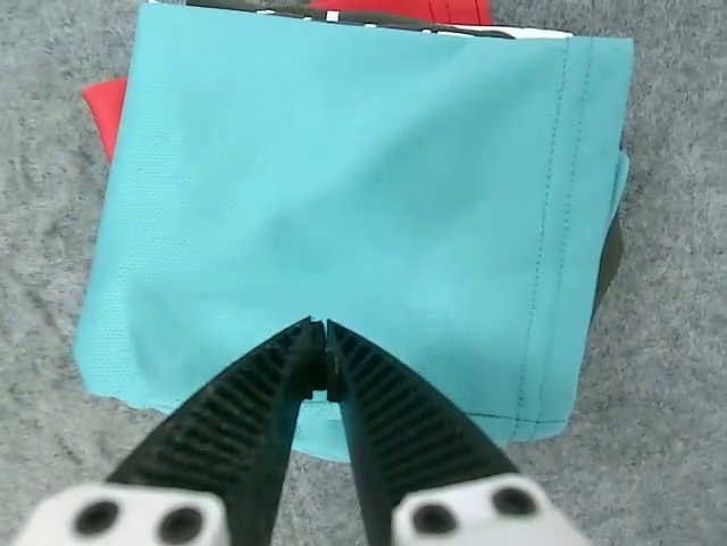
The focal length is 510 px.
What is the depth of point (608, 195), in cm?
15.7
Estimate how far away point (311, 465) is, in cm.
26.1
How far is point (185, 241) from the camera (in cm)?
16.9
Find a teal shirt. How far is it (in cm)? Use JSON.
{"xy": [340, 171], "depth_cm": 16.7}
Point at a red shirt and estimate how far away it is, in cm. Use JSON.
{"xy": [100, 97], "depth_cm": 21.9}
